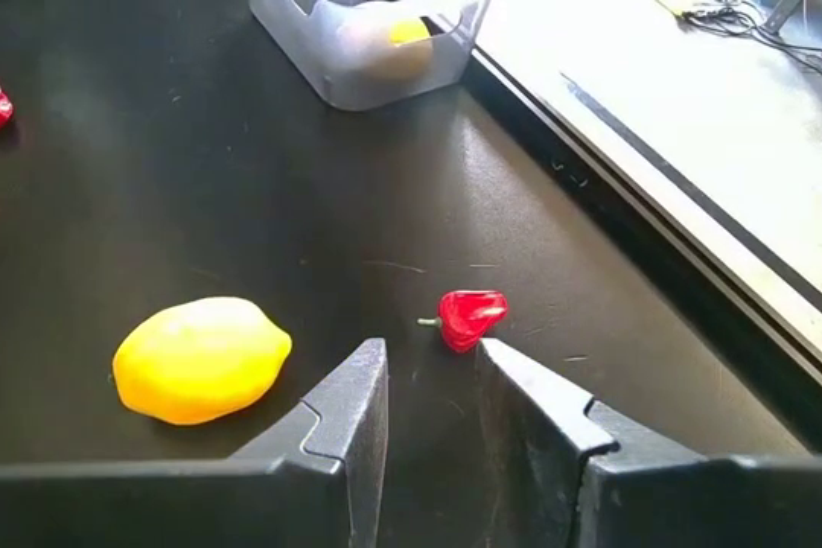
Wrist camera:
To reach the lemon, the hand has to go left.
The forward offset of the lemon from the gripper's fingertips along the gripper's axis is 2.8 in.
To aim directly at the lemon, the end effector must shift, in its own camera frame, down.
